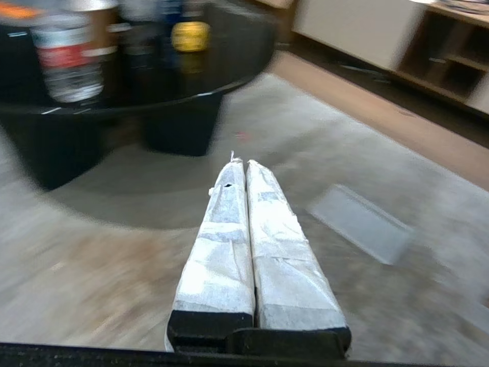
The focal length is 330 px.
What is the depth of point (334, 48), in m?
1.878
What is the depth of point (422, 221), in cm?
102.0
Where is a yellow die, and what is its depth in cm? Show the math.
Position in the image: (190, 32)
Opposite edges: (171, 36), (208, 36)
Size in the image = 208 − 171 = 37 px
Physical size ≈ 8.0 cm
Distance from the camera = focal length × physical size ÷ size in the image = 330 × 8.0 ÷ 37 = 71.4 cm
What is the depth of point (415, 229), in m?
0.993
